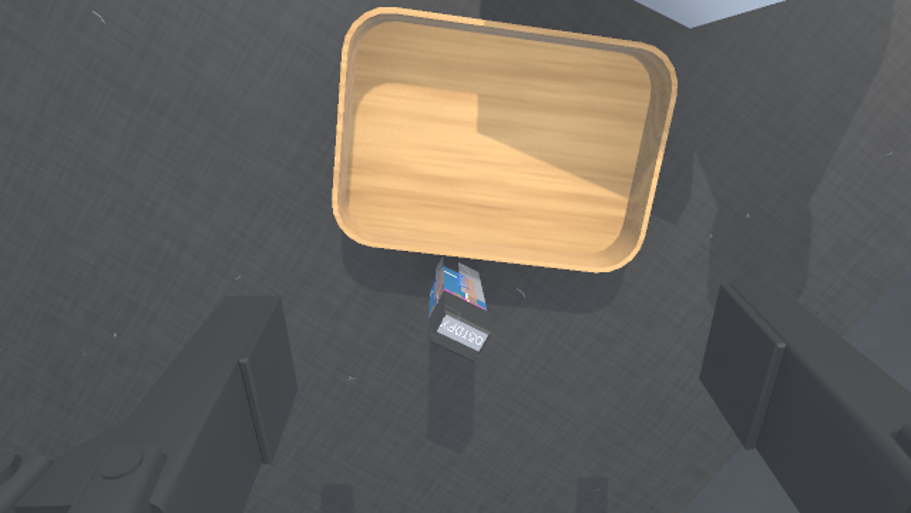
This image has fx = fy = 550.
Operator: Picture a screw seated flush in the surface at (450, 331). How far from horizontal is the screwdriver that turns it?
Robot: 90 degrees
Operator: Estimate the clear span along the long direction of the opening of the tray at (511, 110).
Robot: 98 millimeters
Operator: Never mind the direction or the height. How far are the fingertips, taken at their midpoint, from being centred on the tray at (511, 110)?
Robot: 33 millimeters
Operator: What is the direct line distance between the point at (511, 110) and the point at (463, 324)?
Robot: 79 millimeters
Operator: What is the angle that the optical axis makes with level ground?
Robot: 74 degrees
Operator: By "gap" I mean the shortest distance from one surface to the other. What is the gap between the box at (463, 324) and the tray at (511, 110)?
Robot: 5 millimeters
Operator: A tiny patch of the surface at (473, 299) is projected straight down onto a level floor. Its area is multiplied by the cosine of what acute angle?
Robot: 90 degrees
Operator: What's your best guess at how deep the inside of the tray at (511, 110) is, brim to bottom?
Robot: 17 millimeters
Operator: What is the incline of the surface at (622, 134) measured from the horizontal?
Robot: 0 degrees
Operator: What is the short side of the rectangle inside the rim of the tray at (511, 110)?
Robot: 69 millimeters
